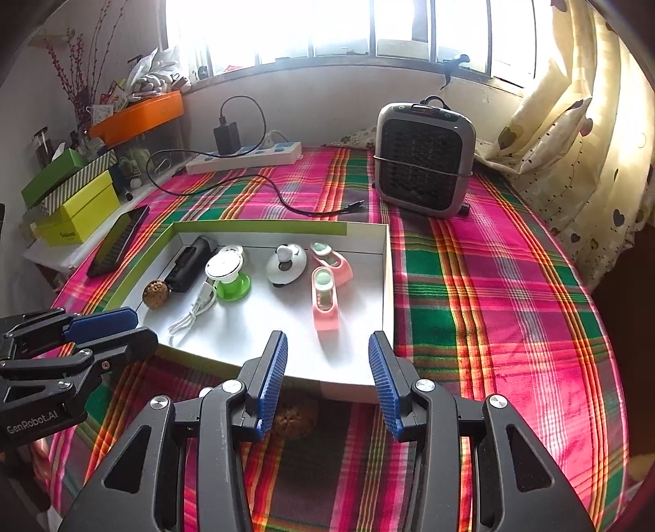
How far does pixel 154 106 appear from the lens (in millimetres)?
387

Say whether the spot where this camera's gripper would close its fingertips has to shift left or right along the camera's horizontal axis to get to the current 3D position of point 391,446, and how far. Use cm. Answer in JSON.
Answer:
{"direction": "right", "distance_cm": 3.9}

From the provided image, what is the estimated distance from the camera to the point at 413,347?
17.0cm

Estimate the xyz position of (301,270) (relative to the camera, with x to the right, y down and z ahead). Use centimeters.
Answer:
(-2.0, -0.3, 20.9)

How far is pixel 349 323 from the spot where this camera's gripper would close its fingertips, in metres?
0.061

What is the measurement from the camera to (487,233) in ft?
0.874

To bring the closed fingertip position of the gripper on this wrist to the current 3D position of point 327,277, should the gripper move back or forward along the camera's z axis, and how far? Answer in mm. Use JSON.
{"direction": "forward", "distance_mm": 61}

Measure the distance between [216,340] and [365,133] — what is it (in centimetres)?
48.7

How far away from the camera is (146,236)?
12.05 inches

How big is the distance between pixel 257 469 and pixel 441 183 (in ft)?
1.009

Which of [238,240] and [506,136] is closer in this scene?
[238,240]

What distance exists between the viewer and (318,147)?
0.515 m

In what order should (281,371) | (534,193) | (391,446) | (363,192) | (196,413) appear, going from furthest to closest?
1. (534,193)
2. (363,192)
3. (391,446)
4. (281,371)
5. (196,413)

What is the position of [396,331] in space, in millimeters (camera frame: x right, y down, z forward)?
(54, 43, 182)

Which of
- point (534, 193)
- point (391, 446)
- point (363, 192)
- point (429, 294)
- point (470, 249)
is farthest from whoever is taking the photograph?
point (534, 193)

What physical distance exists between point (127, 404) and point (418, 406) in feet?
0.696

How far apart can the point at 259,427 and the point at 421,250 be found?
0.742ft

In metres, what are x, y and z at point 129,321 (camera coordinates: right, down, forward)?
(-0.137, 0.033, 0.136)

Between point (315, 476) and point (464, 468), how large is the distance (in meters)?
0.092

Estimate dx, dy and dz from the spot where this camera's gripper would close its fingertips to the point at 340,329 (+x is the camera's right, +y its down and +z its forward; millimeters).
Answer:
(10, 4, 56)

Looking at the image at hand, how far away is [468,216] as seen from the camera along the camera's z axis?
293mm

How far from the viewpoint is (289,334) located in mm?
184

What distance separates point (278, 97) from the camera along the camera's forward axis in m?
0.483

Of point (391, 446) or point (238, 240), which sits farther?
point (238, 240)

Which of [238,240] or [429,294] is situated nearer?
[429,294]

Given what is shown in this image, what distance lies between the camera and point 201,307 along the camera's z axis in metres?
0.199

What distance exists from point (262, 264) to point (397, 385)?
0.620ft
